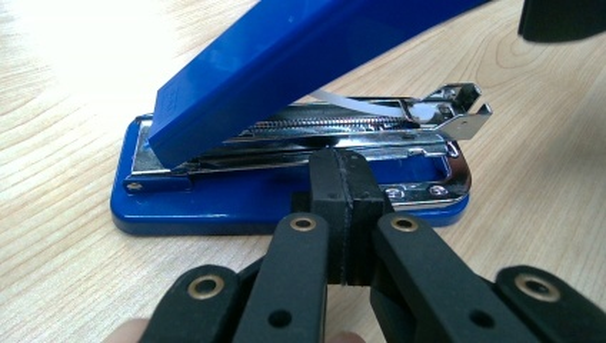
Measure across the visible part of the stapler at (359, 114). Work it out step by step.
Real size ≈ 13.0 cm
Opposite edges: (135, 118), (490, 113)
Apparent size = √((490 - 135)² + (118 - 113)²) = 355 px
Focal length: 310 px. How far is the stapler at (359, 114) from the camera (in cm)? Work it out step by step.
Depth = focal length · real size / apparent size = 310 · 13.0 / 355 = 11.4 cm
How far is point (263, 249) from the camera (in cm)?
11.0
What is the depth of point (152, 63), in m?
0.16
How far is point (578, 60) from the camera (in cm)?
20.4
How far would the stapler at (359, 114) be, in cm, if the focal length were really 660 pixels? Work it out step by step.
Depth = focal length · real size / apparent size = 660 · 13.0 / 355 = 24.2 cm
